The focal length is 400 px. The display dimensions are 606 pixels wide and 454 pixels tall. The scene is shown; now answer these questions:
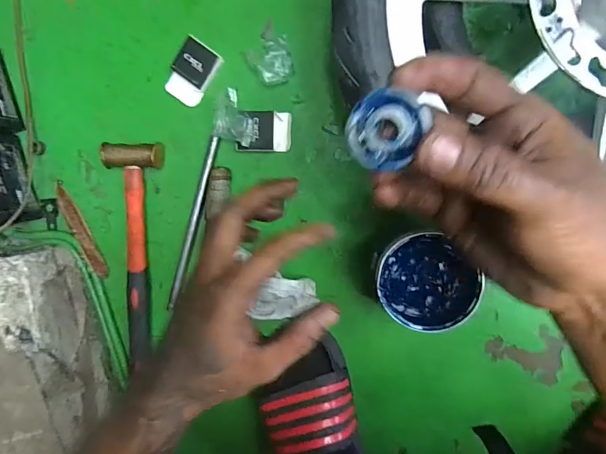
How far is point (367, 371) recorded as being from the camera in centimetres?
52.8

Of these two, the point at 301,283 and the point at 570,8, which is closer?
the point at 570,8

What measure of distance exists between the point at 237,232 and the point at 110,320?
1.194ft

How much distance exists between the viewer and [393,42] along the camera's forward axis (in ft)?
1.06

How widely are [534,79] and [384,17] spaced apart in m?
0.13

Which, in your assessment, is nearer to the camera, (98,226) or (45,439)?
(45,439)

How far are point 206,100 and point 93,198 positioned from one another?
0.675 feet

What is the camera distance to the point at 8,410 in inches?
17.24

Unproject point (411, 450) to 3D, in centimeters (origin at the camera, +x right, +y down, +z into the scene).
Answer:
(14.1, 29.3, 52.6)

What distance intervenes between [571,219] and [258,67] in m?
0.39

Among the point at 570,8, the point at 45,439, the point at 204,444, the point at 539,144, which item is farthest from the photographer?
the point at 204,444

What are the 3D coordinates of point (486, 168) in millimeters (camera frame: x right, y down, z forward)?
(71, -23, 157)

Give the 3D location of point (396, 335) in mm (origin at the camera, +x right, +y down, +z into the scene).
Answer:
(121, 142, 523)

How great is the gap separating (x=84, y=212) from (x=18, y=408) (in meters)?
0.24

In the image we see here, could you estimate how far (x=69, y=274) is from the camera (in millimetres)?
515

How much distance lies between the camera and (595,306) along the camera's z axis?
0.20 metres

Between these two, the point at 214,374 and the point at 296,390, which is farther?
the point at 296,390

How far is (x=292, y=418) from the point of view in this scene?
474mm

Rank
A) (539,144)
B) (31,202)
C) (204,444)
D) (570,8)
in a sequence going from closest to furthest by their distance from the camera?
(539,144) → (570,8) → (31,202) → (204,444)

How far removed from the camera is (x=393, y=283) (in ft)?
1.47

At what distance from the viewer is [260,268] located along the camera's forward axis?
241 mm

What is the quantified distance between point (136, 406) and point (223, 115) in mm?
327

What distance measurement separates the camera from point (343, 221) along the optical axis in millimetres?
497
